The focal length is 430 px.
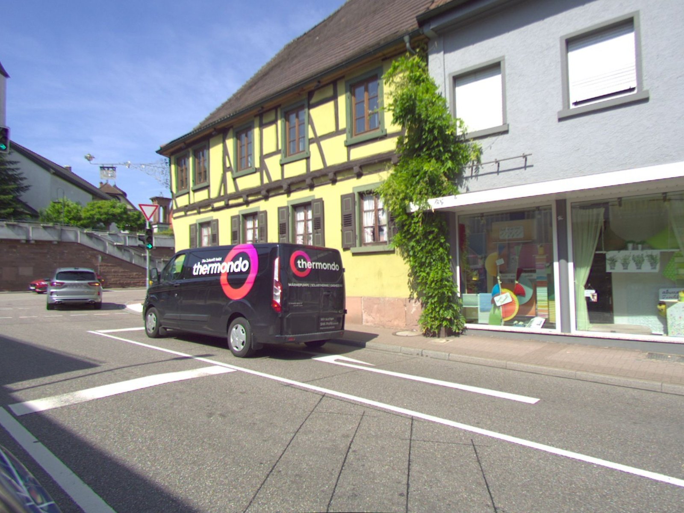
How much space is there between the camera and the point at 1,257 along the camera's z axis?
33.4m

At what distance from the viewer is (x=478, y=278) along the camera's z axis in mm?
9359

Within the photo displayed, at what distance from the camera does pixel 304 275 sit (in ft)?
21.6

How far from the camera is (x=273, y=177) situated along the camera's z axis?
13051 mm

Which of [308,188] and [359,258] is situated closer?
[359,258]

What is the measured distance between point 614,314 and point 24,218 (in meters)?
45.2

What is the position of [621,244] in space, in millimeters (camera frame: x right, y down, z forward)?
(5013, -207, 7553)

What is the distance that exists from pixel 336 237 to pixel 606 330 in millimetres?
6560

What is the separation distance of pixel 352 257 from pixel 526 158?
3831 mm

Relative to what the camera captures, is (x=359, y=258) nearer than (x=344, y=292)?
No

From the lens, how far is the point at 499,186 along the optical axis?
8369 mm

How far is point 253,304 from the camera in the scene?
23.0 feet

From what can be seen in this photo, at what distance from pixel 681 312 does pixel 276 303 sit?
21.7 feet

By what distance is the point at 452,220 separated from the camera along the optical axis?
9.03 m

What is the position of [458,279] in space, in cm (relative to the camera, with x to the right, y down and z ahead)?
(250, 49, 908)

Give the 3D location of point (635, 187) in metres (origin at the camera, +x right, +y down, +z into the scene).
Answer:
(4.94, -1.14, 7.09)

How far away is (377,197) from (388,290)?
7.51 feet

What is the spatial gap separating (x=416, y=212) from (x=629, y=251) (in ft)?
13.3

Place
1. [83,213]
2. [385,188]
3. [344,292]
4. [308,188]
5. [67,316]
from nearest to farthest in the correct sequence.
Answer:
[344,292], [385,188], [308,188], [67,316], [83,213]

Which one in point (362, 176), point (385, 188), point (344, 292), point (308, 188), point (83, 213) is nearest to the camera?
point (344, 292)

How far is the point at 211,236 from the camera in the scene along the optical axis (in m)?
16.2

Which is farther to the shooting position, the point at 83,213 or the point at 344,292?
the point at 83,213

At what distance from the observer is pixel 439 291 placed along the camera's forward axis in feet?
28.5
